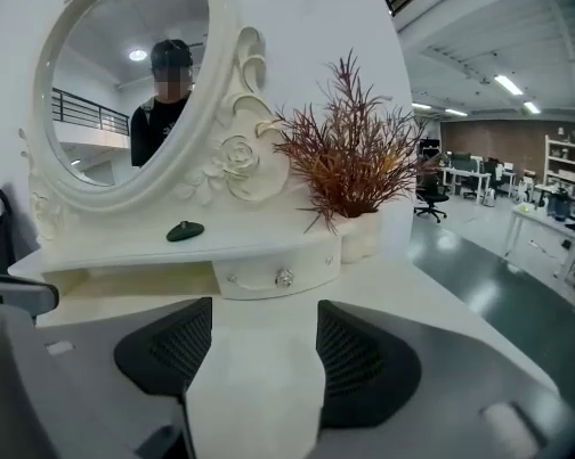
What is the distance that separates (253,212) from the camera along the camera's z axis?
291mm

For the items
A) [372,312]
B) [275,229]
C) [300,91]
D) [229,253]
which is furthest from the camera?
[300,91]

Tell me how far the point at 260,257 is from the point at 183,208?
0.180 m

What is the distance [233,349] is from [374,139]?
293mm

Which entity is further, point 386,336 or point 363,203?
point 363,203

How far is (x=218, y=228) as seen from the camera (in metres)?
0.234

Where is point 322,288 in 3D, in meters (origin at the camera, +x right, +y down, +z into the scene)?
(0.049, 0.083, 0.237)

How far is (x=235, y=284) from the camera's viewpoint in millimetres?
213

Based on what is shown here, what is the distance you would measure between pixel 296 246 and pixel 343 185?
0.113 meters

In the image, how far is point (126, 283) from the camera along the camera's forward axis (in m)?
0.244

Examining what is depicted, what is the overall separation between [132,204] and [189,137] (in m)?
0.159

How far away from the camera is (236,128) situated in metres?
0.241

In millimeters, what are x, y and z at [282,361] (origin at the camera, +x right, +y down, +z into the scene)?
(-2, 129, 148)

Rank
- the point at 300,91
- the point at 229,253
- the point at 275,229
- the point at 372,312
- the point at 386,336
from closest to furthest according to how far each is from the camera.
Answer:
1. the point at 386,336
2. the point at 372,312
3. the point at 229,253
4. the point at 275,229
5. the point at 300,91

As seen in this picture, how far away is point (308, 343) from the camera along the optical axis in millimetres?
165

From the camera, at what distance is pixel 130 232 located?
0.247m

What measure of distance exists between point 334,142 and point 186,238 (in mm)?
237

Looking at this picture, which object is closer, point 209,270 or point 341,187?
point 341,187

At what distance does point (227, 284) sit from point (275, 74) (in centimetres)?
33.9

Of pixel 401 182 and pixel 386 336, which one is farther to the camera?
pixel 401 182

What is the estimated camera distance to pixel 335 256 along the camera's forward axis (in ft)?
0.763

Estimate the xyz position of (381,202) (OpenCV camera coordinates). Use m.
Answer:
(0.146, -0.041, 0.253)

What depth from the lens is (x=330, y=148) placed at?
218 mm
